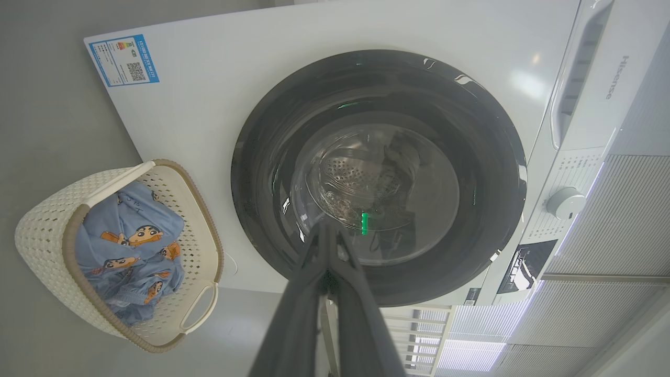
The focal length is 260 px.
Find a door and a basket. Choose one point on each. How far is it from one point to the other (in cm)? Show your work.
Door: at (261, 157), depth ~ 40.3 cm
Basket: at (47, 230), depth ~ 29.3 cm
Difference across the image ~ 24.5 cm
Depth difference = 40.3 - 29.3 = 11.0 cm
Total distance = sqrt(difference across the image**2 + depth difference**2) = sqrt(24.5**2 + 11.0**2) = 26.9 cm
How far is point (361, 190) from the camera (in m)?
0.504
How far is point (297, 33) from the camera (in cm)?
33.2
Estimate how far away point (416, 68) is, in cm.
31.0
